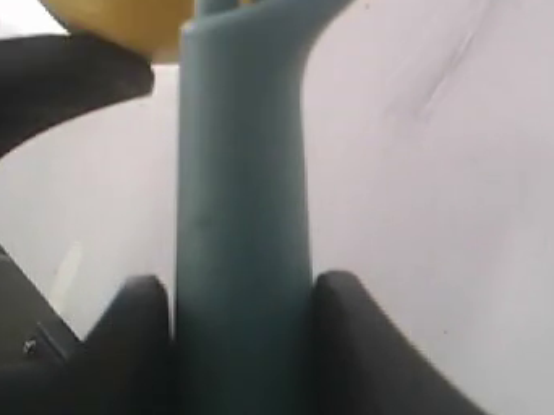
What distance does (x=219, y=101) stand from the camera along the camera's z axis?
0.348ft

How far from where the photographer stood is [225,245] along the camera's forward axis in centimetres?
10.4

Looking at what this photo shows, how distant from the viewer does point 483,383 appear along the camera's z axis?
339mm

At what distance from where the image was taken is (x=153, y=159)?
1.649 ft

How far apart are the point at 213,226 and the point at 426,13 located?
292 millimetres

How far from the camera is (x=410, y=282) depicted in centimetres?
36.6

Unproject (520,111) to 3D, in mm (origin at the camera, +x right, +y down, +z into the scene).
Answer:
(101, -40, 336)

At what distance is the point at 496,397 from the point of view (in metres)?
0.335

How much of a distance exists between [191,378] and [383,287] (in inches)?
11.58

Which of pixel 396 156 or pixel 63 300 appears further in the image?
pixel 63 300

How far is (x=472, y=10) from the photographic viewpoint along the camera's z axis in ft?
1.162

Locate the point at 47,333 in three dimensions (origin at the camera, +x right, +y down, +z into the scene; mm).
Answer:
(-154, 84, 541)

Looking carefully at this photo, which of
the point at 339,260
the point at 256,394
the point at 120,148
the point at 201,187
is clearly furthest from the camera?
the point at 120,148

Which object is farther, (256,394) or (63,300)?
(63,300)

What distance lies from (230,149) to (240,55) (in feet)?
0.043

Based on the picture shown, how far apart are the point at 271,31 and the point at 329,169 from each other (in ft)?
0.972

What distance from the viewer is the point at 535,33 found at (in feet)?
1.094

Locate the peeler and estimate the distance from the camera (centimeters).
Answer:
(245, 258), 10.4 centimeters
